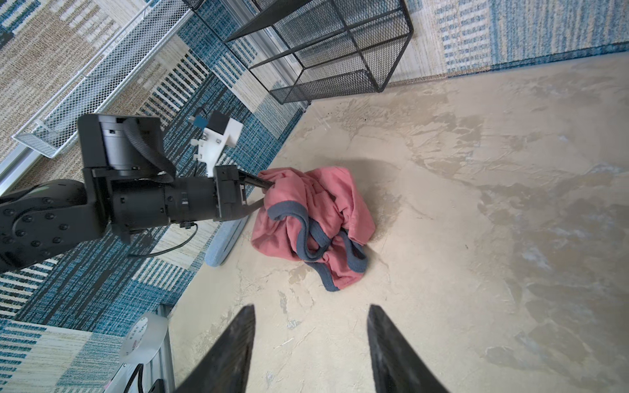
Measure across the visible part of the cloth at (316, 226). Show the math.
Real span ≈ 18.4 cm
Edges: (256, 220), (372, 233)
Span in the image = √((372 - 256)² + (233 - 220)²) = 117 px
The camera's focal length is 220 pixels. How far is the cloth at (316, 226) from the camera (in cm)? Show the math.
Depth = focal length × real span / span in the image = 220 × 18.4 / 117 = 34.6 cm
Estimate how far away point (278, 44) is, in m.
0.612
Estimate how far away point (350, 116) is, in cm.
52.0
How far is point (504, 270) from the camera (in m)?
0.215
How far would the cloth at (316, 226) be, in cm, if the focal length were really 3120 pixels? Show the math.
Depth = focal length × real span / span in the image = 3120 × 18.4 / 117 = 490.7 cm
